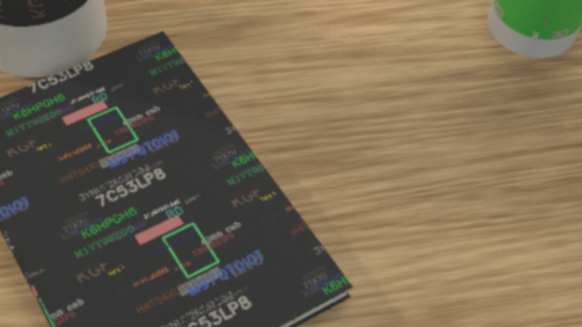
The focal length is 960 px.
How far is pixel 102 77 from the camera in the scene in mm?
512

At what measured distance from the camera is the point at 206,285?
17.40 inches

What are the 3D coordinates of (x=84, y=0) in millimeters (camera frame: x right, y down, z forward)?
(-109, -86, 501)

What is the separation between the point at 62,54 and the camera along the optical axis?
516mm

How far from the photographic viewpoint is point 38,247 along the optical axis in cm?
44.8

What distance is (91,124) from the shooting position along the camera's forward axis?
49.2 cm

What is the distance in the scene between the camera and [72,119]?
494 mm

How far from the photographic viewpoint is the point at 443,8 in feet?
1.877

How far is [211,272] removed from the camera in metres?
0.446

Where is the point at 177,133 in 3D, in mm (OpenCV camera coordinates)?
(-58, -16, 493)

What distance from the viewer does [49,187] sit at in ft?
1.536
